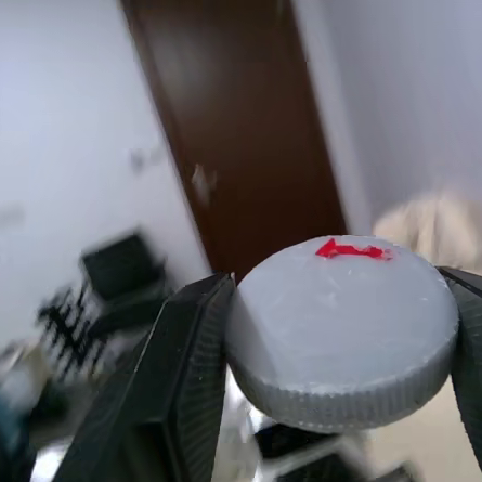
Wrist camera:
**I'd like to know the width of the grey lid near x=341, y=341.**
Approx. 4.5cm.

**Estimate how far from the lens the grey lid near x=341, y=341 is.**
Approx. 8.0cm.

